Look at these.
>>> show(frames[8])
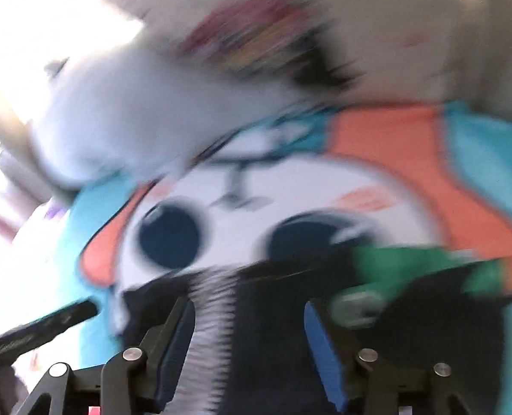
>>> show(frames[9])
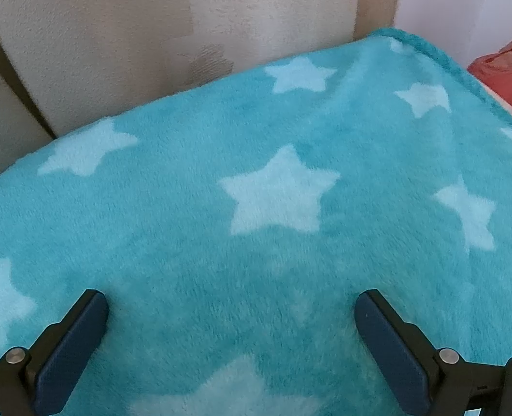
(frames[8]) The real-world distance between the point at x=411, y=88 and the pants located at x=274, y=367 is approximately 0.29 metres.
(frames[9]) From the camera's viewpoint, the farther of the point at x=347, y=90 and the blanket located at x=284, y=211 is the point at x=347, y=90.
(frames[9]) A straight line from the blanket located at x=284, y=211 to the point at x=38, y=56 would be 0.20 metres long.
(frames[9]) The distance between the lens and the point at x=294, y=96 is 0.19 metres.
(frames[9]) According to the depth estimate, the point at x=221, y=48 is 0.23 metres from the camera.
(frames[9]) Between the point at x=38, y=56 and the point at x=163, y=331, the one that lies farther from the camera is the point at x=38, y=56.
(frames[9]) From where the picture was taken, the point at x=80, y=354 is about 0.08 metres away.
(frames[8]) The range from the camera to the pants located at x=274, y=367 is 0.16 metres.
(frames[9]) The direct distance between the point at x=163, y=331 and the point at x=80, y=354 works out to 0.03 metres.
